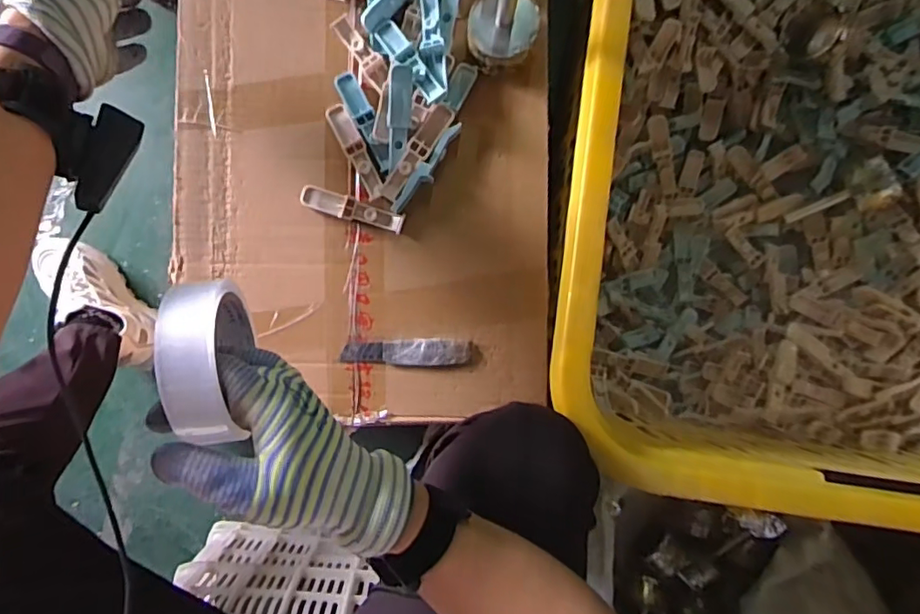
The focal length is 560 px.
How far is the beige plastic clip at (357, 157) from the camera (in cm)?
53.6
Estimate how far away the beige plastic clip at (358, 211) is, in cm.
53.5
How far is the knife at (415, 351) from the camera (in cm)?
52.4
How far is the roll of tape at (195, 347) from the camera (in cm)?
35.0
